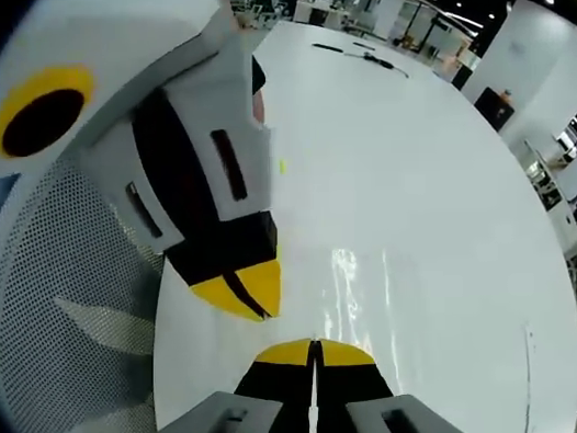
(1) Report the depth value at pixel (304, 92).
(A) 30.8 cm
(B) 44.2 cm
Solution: B
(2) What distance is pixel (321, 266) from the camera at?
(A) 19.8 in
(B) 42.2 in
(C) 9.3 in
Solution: C
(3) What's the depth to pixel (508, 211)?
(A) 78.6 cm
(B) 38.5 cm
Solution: B
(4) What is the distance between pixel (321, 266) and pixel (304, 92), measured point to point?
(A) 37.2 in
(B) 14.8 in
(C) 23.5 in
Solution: B
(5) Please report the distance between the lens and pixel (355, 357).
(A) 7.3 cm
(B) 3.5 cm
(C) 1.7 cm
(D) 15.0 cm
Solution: A
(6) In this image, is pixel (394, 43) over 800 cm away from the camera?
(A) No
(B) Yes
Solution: A
